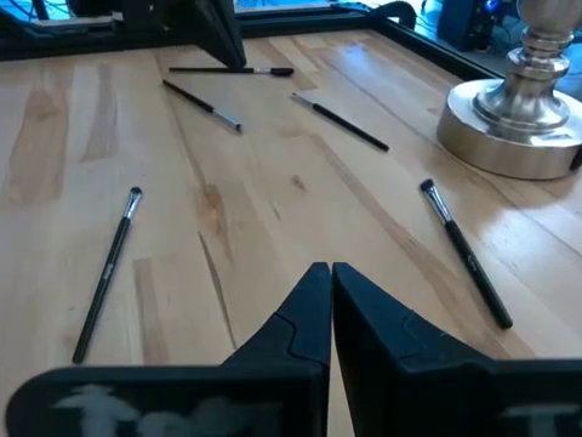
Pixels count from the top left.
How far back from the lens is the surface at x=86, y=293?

228 millimetres

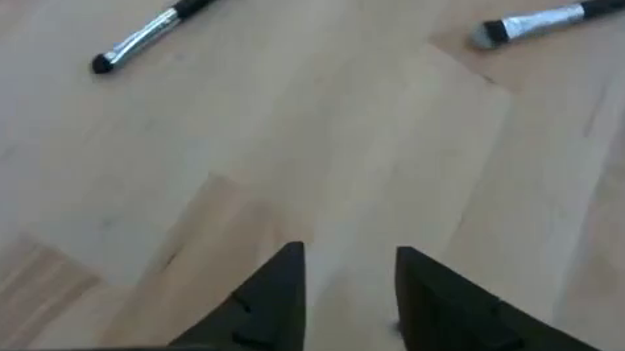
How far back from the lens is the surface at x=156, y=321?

136 millimetres

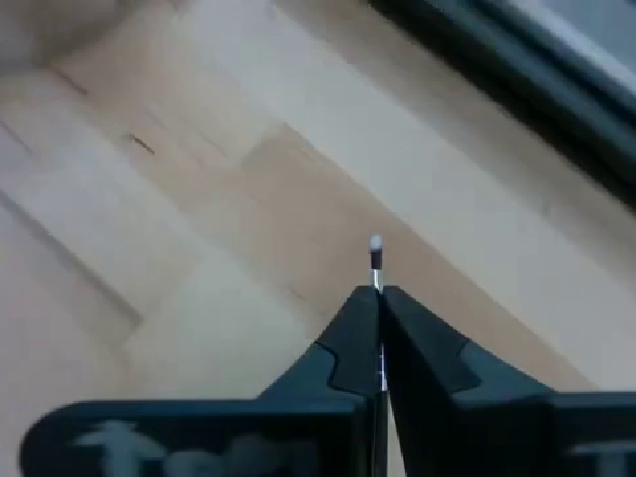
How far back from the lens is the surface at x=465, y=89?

144 millimetres

